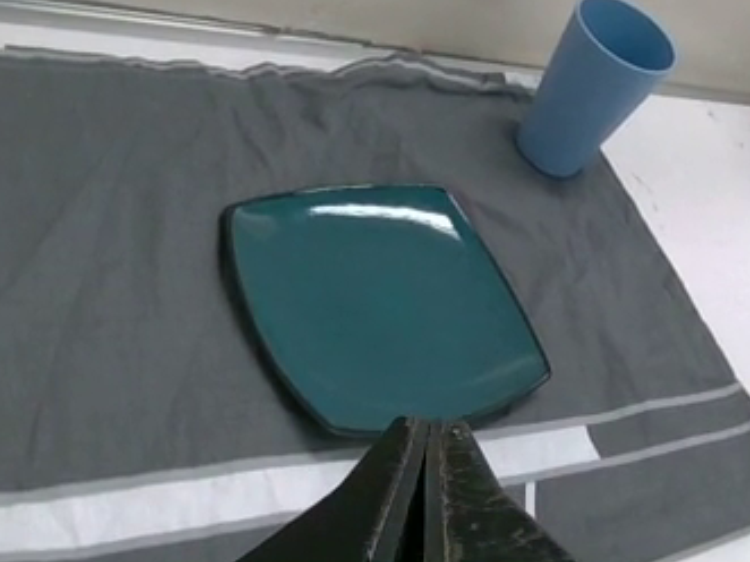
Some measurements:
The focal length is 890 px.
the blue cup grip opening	7 centimetres
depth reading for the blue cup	69 centimetres
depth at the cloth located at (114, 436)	45 centimetres
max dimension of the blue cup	14 centimetres
